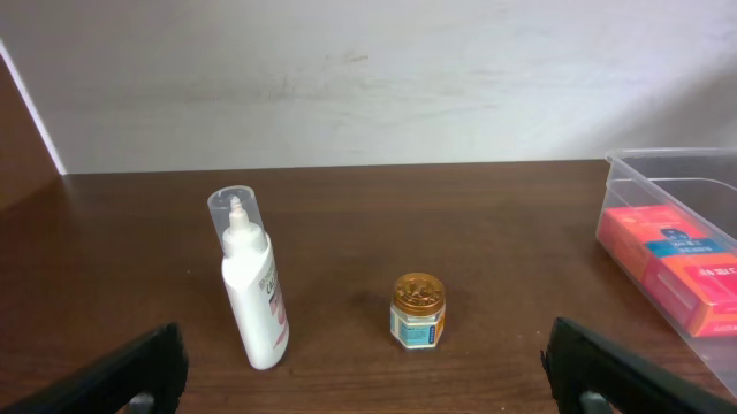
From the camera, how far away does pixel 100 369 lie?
2.69 inches

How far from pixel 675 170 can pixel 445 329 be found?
0.30 meters

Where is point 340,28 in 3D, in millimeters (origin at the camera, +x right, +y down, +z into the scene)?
(-42, -252, 522)

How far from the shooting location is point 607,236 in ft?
1.30

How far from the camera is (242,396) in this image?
0.27 m

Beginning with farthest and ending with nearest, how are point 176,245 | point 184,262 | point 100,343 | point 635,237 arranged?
point 176,245
point 184,262
point 635,237
point 100,343

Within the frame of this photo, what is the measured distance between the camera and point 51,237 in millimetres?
472

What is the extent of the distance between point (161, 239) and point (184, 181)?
17.7 cm

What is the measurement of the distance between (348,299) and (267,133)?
0.35m

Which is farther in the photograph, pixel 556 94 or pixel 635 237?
pixel 556 94

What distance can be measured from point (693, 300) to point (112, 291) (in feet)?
1.71

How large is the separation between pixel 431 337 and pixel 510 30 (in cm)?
44.4

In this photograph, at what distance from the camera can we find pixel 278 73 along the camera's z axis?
1.818ft

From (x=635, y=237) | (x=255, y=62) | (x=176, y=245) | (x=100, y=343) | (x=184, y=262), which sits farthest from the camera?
(x=255, y=62)

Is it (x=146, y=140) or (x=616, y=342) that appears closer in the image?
(x=616, y=342)

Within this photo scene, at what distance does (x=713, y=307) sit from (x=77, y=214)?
28.05 inches

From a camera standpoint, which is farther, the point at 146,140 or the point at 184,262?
the point at 146,140

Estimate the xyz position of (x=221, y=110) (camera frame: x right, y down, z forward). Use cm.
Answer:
(-23.3, -15.2, 58.5)

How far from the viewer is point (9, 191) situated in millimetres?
560

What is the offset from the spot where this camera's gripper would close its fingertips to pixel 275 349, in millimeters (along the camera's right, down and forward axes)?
(-71, 74, 188)

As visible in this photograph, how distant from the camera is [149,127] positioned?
0.60 m

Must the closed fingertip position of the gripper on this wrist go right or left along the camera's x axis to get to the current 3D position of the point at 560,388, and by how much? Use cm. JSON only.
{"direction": "right", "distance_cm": 4.7}

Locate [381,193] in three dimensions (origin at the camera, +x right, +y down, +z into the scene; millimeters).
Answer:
(16, -20, 537)

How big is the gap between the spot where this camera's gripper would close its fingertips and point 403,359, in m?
0.22

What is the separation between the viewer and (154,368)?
81mm

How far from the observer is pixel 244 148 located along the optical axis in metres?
0.62

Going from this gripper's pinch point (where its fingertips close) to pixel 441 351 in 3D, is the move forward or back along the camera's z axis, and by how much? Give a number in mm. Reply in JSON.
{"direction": "forward", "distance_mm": 204}
